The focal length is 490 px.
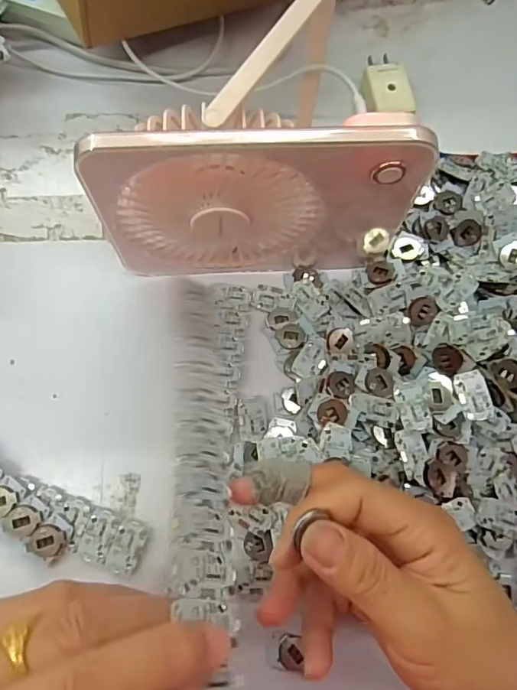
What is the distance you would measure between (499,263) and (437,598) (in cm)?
23.9

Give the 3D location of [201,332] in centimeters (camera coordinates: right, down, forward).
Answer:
(-3.3, -0.7, 28.2)

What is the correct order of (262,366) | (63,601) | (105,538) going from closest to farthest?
1. (63,601)
2. (105,538)
3. (262,366)

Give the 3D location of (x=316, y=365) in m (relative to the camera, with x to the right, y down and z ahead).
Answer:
(0.038, 0.013, 0.325)

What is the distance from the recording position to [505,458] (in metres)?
0.302

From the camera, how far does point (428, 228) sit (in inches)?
13.89

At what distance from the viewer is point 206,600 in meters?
0.192

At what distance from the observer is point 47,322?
1.109 ft

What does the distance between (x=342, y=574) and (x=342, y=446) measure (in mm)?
109

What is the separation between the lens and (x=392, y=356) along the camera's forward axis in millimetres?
313

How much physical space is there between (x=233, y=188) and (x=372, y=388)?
14.7 centimetres

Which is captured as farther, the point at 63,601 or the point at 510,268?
the point at 510,268

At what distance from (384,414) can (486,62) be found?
327mm

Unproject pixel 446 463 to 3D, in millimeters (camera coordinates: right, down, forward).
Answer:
(113, 72, 297)

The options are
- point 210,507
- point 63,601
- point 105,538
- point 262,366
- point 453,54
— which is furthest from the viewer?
point 453,54

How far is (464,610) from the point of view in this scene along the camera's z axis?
0.194 metres

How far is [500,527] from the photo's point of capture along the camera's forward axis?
0.957 feet

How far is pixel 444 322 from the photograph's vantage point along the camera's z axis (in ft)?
1.067

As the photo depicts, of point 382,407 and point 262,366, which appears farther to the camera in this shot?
point 262,366

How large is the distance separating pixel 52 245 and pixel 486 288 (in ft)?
1.004

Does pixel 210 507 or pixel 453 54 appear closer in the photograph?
pixel 210 507

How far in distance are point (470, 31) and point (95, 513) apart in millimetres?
484

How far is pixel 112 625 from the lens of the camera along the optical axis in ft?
0.548
